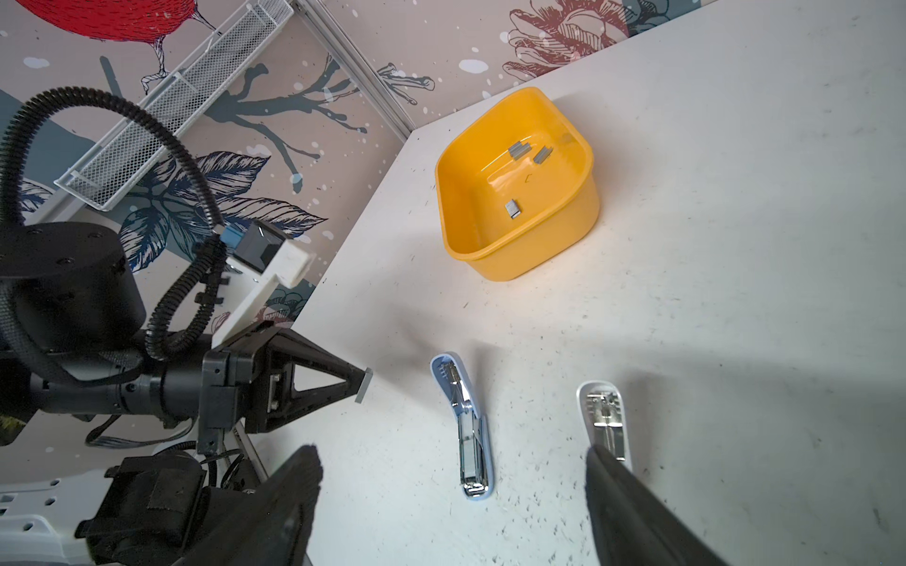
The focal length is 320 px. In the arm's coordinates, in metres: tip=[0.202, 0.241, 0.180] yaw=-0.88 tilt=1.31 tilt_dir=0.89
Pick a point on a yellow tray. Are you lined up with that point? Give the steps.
Yellow tray: pixel (501, 244)
Spot straight below the gripper: (614, 531)
Offset right in the picture ≈ -0.011 m
Offset up in the picture ≈ 0.191 m
Picture right, in the arm's axes = (cos(yaw), sin(yaw)) = (cos(-0.88), sin(-0.88)) = (0.637, -0.771)
Picture up, in the arm's axes = (-sin(yaw), cos(yaw)) = (0.771, 0.637)
Move = offset right × picture right + offset up × picture up = -0.011 × (0.637, -0.771) + 0.191 × (0.771, 0.637) = (0.140, 0.130) m
Target = tip + move = (0.202, 0.241) + (0.140, 0.130) = (0.342, 0.371) m
Distance to move = √(0.140² + 0.130²) = 0.191 m
Lined up (within 0.02 m)? 0.191 ≥ 0.02, so no
